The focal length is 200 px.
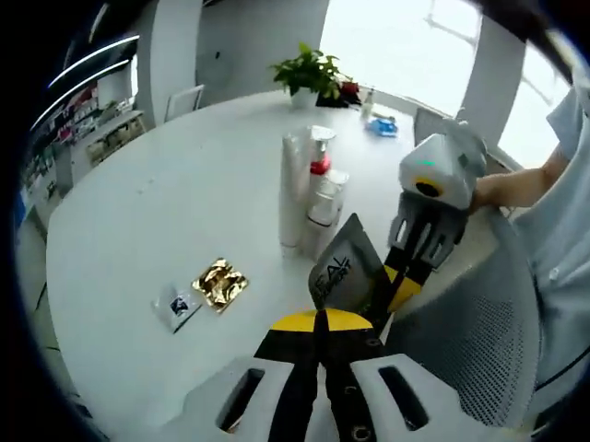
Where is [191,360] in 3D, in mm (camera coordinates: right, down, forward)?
(-144, 158, 155)

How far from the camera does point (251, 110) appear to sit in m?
0.813

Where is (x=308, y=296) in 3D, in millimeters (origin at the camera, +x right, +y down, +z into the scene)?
(-7, 91, 240)

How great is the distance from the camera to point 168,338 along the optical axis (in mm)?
164

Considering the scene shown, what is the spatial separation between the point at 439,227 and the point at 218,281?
0.275m

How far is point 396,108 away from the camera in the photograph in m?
1.763

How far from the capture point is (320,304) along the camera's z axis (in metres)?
0.111

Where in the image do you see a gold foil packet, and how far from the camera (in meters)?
(218, 282), 0.234 meters

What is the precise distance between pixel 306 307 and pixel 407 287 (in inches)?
4.91

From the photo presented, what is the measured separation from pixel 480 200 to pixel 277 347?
240 mm

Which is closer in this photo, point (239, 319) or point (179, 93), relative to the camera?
point (239, 319)

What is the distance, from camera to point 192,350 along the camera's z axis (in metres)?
0.164

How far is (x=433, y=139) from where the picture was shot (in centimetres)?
13.3

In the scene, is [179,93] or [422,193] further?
[179,93]

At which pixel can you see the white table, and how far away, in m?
(147, 221), 0.280 m

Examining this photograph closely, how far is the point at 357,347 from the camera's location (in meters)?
0.066

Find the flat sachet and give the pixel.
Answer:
(343, 270)

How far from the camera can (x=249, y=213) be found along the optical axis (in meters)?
0.328

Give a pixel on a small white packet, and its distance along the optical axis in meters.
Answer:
(175,305), 0.197 meters

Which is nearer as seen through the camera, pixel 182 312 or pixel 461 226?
pixel 461 226

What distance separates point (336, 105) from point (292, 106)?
0.295 meters
